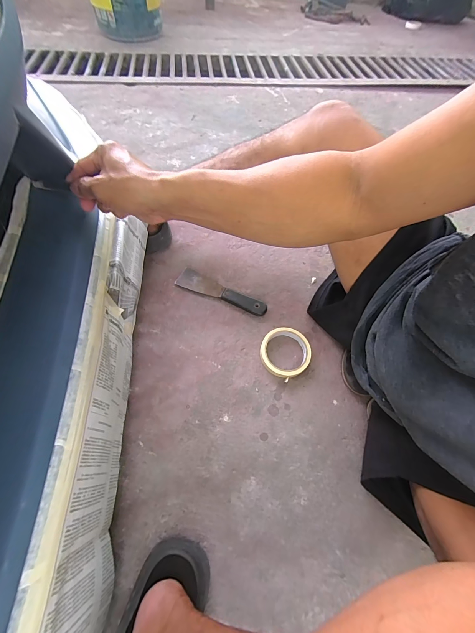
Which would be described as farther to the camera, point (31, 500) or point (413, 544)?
point (413, 544)

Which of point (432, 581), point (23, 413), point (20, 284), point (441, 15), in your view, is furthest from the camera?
point (441, 15)

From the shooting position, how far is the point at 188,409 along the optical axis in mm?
462

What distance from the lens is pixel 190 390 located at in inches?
18.74

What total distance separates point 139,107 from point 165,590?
3.709ft

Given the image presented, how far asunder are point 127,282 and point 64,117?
0.372 m

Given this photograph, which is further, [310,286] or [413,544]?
[310,286]

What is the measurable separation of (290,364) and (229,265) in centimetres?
25.5

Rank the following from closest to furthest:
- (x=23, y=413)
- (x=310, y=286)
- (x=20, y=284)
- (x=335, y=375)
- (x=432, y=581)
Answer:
(x=432, y=581) < (x=23, y=413) < (x=20, y=284) < (x=335, y=375) < (x=310, y=286)

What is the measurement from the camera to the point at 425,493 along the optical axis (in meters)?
0.314

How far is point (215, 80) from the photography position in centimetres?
92.3

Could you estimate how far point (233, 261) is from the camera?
60.8 centimetres

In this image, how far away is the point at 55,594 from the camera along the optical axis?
22.4 cm

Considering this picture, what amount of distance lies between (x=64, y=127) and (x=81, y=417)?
0.565 meters

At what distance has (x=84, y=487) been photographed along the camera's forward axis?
0.891ft

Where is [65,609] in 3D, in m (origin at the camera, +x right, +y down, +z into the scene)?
(-0.153, 0.260, 0.239)

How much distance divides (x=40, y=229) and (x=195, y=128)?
2.253 feet

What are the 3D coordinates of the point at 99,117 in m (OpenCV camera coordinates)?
(-0.415, -0.599, 0.809)

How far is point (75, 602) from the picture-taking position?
25.6 cm

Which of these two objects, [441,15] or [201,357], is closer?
[201,357]

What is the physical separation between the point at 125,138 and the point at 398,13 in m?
2.072

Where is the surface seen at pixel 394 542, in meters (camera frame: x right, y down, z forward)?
(0.232, 0.334, 0.397)

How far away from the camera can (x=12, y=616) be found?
198 millimetres
